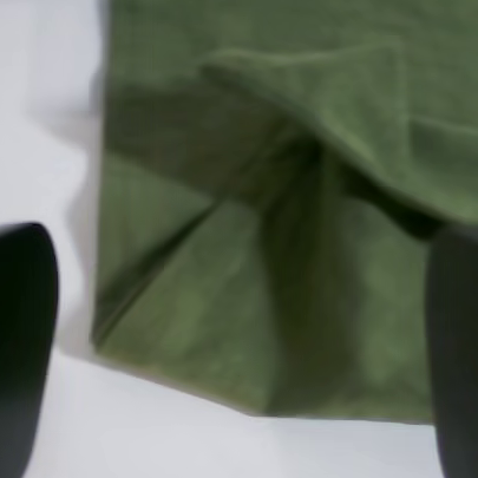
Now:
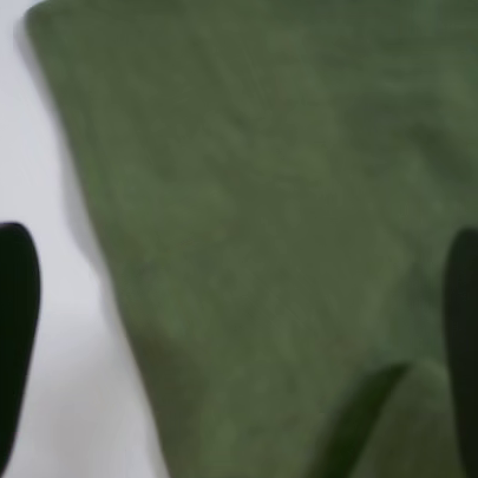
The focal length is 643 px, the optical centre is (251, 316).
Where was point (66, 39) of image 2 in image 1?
out of view
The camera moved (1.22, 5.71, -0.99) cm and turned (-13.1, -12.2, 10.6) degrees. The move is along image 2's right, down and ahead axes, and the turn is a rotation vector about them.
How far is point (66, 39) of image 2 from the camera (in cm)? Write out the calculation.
Match in image 1: out of view, so can't triangulate
Estimated depth ~ 24.0 cm
